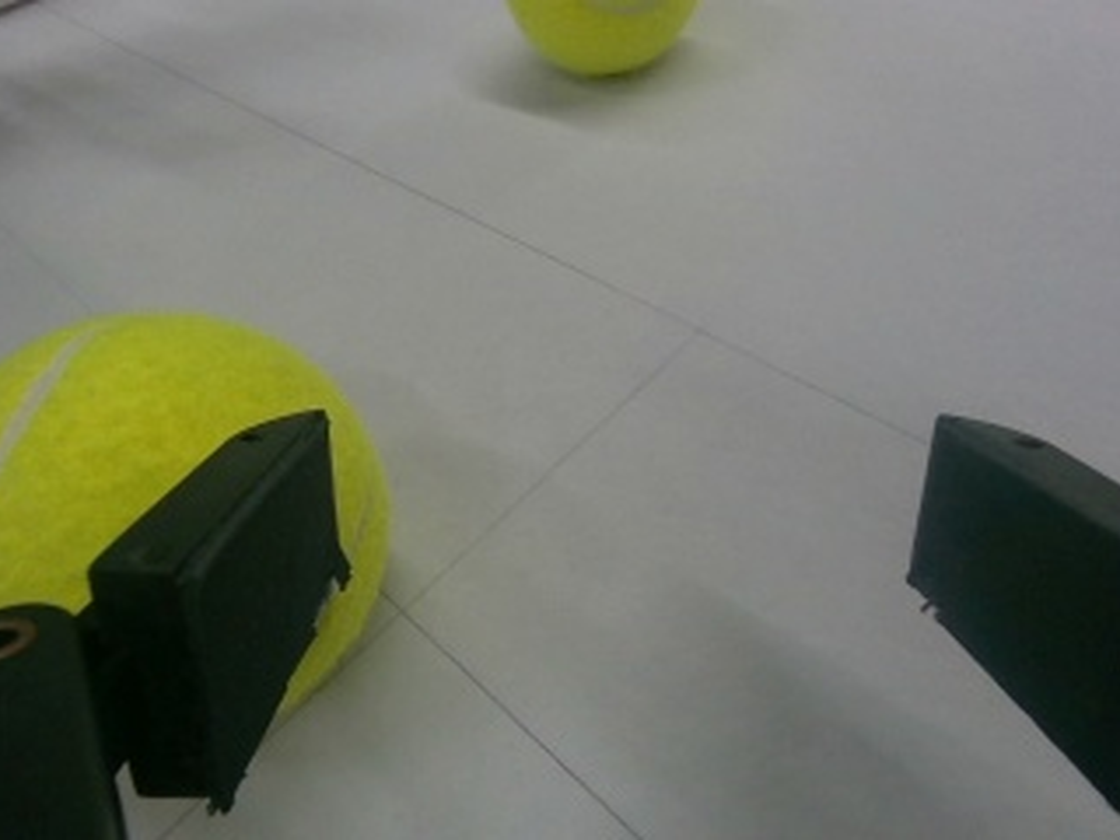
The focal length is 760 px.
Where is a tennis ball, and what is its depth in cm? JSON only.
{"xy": [600, 36], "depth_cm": 23.6}
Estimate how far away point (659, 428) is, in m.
0.164
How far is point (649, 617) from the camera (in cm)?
13.7
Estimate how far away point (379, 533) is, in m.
0.127
